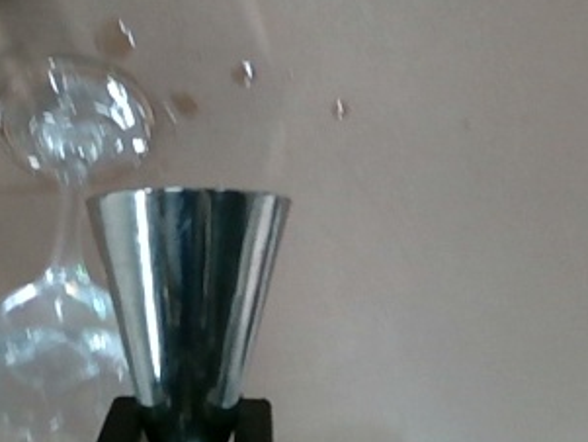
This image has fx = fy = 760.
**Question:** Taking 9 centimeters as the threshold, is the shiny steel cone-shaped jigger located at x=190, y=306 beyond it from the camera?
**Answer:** yes

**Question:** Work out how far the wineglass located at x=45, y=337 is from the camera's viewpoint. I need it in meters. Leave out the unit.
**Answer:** 0.238

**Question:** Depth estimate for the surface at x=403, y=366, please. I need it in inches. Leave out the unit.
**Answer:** 21.5

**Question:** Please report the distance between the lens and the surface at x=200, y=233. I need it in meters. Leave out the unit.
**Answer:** 0.134

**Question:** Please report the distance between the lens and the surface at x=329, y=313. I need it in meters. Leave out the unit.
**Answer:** 0.479

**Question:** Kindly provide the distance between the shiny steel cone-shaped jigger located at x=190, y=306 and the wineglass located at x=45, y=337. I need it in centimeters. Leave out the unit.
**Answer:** 12.1

